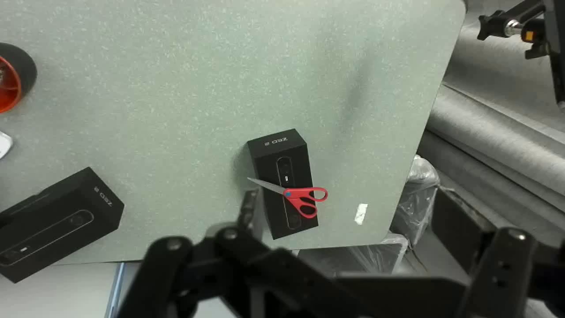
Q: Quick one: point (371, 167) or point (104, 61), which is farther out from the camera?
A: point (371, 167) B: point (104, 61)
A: A
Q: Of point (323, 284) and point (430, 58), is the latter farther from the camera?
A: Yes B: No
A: A
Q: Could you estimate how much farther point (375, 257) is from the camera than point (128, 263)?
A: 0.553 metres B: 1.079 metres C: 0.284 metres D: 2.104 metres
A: A
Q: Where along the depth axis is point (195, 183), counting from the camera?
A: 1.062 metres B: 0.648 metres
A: B
